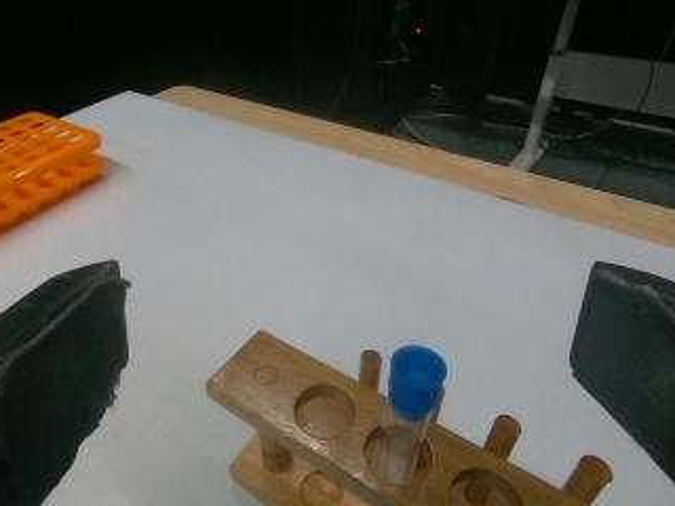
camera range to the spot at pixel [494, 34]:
153.4 centimeters
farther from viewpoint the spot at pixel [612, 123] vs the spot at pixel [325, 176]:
the spot at pixel [612, 123]
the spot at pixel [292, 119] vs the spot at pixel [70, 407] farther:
the spot at pixel [292, 119]
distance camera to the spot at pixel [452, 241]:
38.4 centimeters
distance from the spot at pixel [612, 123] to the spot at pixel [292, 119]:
180.8 centimeters
